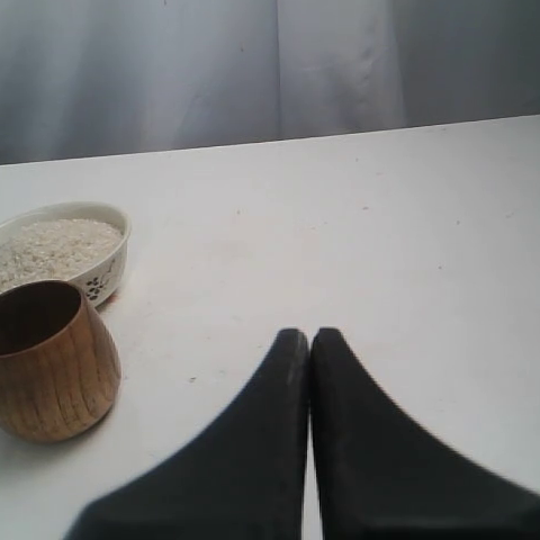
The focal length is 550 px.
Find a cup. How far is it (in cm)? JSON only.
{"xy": [41, 360], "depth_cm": 29.1}
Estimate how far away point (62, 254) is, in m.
0.409
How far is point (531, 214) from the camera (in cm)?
49.2
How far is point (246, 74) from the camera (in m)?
0.836
